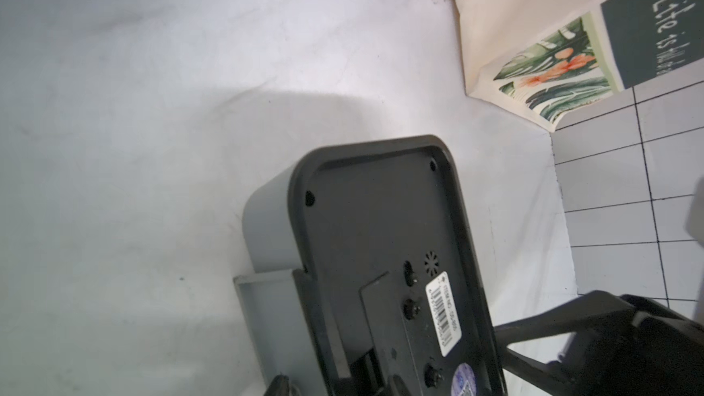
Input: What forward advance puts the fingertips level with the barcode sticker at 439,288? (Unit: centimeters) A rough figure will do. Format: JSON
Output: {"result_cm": 4}
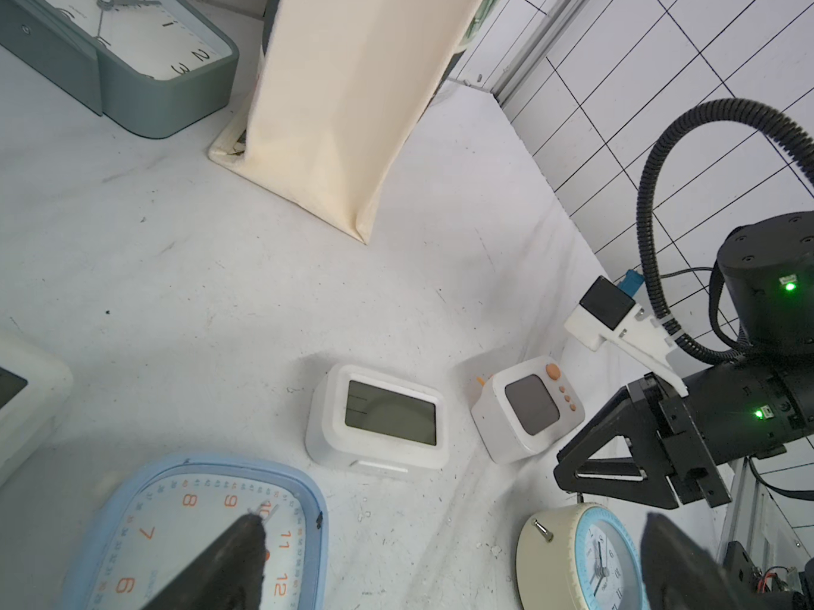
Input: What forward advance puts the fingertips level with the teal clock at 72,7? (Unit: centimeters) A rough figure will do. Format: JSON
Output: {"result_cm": 23}
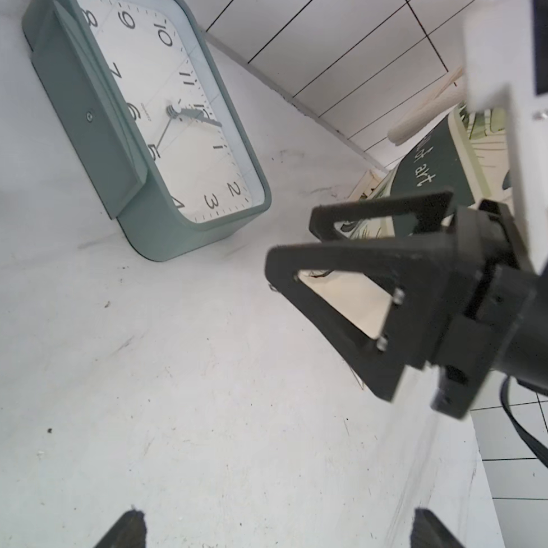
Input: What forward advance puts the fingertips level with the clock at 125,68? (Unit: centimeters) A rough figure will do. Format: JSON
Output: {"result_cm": 18}
